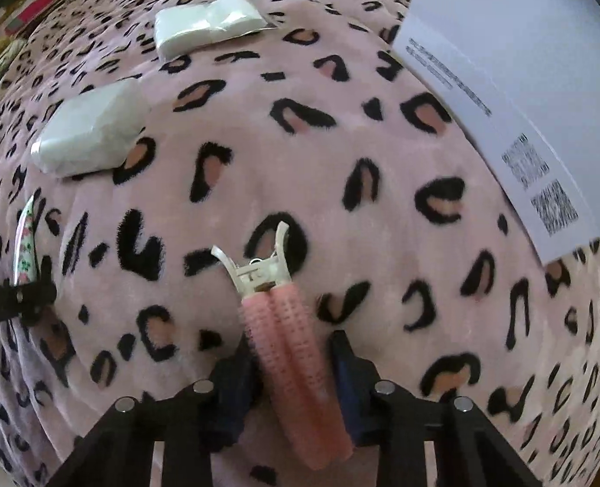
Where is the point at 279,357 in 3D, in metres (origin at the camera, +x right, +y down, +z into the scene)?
(-0.008, 0.046, 0.100)

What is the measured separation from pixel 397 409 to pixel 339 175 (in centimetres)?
10.9

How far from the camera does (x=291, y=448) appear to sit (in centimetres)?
10.3

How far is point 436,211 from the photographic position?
128 mm

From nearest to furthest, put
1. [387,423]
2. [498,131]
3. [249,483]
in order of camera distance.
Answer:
[387,423]
[249,483]
[498,131]

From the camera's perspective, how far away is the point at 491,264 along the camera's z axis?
0.395ft

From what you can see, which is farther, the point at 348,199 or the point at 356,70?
the point at 356,70

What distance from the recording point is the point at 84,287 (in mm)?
120

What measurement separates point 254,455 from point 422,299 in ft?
0.380

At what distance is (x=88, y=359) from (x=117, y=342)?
33 mm

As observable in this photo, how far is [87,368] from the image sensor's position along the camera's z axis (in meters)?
0.113

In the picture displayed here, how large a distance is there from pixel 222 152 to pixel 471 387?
0.192 meters

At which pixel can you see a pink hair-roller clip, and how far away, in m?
(293, 346), 0.102 m

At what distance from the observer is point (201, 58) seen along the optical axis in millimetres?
167

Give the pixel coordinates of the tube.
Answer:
(24, 244)

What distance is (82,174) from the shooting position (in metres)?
0.138

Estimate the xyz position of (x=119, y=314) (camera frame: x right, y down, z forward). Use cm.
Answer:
(-9.9, 3.7, 11.8)

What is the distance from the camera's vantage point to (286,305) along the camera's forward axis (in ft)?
0.349

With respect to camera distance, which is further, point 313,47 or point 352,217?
point 313,47
